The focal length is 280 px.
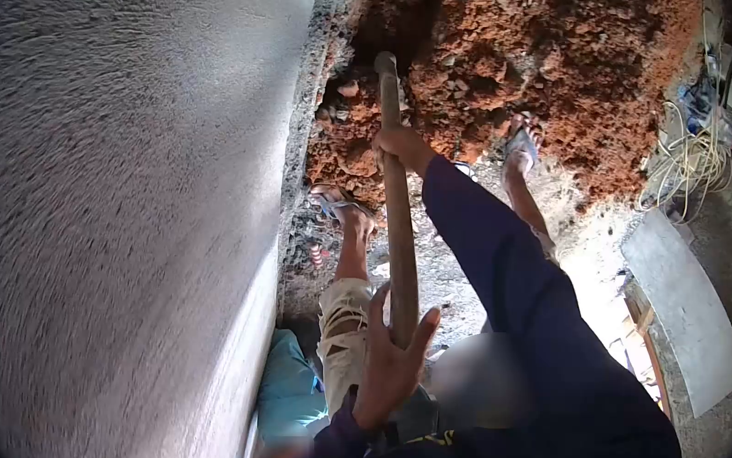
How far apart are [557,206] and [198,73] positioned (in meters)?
1.096

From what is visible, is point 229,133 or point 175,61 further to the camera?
point 229,133

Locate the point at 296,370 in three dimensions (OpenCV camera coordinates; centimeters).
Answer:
(-30.6, 63.1, 111.6)

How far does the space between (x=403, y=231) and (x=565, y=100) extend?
2.064ft

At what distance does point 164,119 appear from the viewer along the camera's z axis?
0.172 m

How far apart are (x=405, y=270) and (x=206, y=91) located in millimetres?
297

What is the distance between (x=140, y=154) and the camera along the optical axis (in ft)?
0.516

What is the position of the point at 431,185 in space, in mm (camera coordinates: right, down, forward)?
(92, -61, 385)

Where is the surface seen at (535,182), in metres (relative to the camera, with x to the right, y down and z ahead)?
(0.557, -0.145, 0.800)

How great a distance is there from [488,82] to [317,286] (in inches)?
39.62

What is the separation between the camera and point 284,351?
1.148 metres

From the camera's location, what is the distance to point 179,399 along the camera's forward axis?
11.16 inches

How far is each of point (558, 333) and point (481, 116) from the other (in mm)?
617

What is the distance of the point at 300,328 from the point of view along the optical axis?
4.431 feet

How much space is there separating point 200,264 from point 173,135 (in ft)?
0.618

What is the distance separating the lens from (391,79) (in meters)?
0.571

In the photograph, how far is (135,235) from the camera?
0.568 ft

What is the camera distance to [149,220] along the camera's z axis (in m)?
0.191

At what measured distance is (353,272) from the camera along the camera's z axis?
2.459 feet
